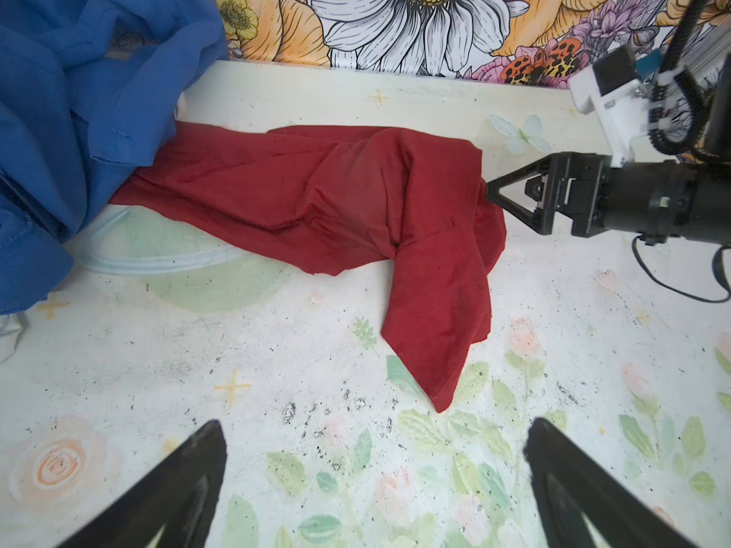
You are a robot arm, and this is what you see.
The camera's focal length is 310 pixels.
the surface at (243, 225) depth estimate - 361 mm
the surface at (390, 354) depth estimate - 347 mm
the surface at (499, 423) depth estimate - 337 mm
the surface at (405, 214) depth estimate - 366 mm
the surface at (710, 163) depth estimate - 213 mm
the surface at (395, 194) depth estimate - 368 mm
